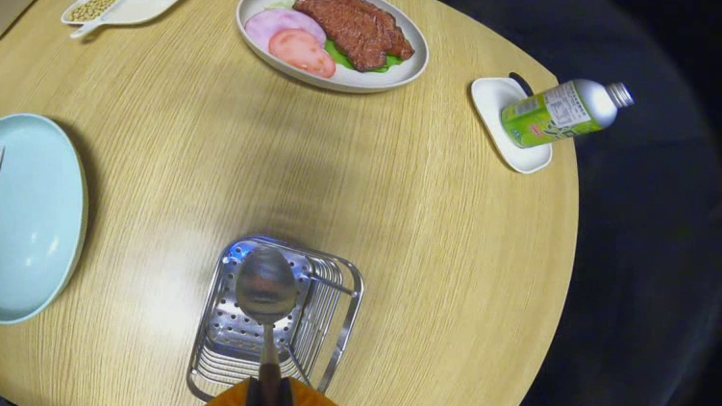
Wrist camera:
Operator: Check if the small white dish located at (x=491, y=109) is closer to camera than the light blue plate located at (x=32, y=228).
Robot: No
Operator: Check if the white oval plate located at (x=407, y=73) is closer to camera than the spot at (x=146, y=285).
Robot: No
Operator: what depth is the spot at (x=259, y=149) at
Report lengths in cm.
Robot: 25.4 cm
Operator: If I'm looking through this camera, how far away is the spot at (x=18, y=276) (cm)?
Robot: 13.9 cm
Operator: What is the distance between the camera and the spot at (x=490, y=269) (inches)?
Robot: 13.0 in
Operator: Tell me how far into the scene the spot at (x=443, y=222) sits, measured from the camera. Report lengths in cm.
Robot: 31.2 cm
